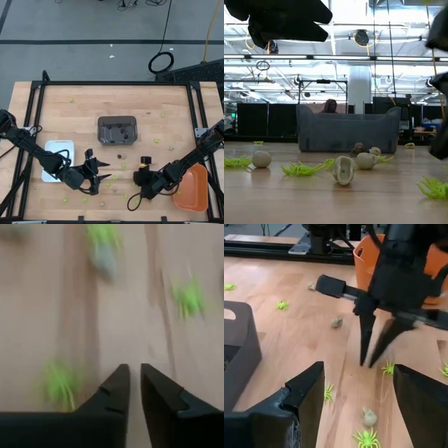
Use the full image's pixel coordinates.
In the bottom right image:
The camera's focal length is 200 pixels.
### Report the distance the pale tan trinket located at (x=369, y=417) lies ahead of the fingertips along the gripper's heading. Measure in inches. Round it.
Approx. 4 inches.

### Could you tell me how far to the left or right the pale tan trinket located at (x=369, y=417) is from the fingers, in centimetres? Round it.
Close to 3 centimetres to the right.

